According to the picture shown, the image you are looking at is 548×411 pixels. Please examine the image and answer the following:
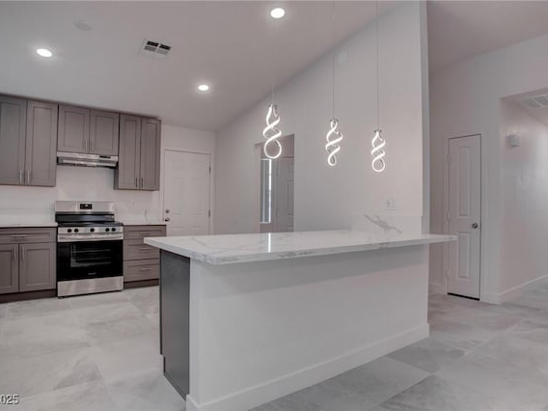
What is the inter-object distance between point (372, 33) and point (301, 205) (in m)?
2.03

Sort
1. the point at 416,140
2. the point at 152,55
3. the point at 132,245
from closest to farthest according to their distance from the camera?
the point at 416,140 < the point at 152,55 < the point at 132,245

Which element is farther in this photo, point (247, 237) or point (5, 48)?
point (5, 48)

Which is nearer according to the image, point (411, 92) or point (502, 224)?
point (411, 92)

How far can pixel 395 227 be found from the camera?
308 centimetres

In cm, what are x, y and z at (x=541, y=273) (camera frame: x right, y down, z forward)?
(395, 100, 499)

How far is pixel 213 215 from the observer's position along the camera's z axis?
592 centimetres

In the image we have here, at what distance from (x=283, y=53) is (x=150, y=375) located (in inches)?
136

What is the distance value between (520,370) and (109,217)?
4745 millimetres

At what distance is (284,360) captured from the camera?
6.68 ft

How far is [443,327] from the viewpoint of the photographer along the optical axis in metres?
3.17

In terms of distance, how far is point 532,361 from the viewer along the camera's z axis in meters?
2.47

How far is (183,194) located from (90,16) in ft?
10.0

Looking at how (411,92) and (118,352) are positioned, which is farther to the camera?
(411,92)

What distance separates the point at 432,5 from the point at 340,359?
326 cm

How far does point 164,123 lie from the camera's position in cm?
532

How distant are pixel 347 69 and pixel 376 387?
9.99 ft

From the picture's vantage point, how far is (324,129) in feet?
13.0

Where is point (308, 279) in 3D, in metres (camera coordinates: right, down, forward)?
(0.22, 0.47, 2.14)

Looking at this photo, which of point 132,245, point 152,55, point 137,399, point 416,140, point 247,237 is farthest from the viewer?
point 132,245

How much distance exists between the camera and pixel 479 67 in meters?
4.06

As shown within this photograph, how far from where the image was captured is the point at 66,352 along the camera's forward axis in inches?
99.8

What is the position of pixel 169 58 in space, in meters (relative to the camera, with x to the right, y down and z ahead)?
(-1.14, -1.61, 3.69)
